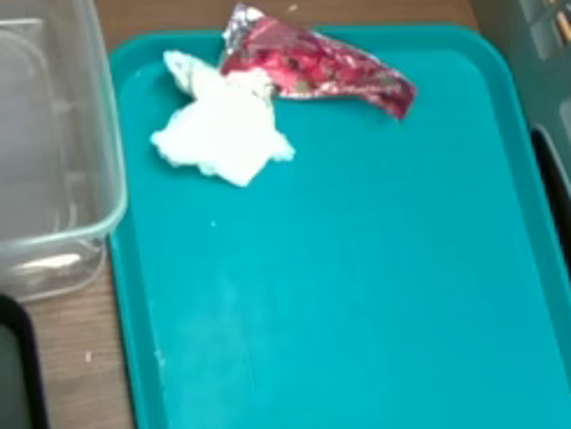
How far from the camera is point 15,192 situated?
473mm

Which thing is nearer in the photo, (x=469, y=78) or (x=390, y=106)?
(x=390, y=106)

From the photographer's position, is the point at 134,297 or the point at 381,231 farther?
the point at 381,231

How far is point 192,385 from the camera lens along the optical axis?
1.512 ft

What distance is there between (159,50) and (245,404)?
0.763ft

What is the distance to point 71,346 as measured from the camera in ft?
1.489

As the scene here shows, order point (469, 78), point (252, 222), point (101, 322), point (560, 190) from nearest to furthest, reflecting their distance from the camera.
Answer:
point (101, 322)
point (252, 222)
point (560, 190)
point (469, 78)

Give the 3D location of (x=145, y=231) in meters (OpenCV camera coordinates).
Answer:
(-0.083, 0.011, 0.481)

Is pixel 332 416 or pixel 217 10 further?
pixel 217 10

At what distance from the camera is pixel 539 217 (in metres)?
0.536

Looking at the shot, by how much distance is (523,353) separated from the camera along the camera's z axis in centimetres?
51.3

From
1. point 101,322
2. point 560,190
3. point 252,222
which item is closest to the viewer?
point 101,322

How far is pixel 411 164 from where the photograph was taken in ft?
1.758

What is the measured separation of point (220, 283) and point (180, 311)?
30mm

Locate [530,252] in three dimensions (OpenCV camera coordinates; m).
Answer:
(0.180, 0.028, 0.537)

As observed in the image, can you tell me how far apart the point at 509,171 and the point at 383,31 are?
13.9cm

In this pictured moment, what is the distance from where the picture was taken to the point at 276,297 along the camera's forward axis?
48.7cm

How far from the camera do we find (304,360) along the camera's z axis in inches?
18.86

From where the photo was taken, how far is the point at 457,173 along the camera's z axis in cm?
54.1

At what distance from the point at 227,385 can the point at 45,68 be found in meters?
0.227

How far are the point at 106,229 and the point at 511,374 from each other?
0.959 feet

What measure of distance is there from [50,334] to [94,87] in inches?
5.89

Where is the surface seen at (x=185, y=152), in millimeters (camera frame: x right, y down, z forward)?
(-59, -38, 479)
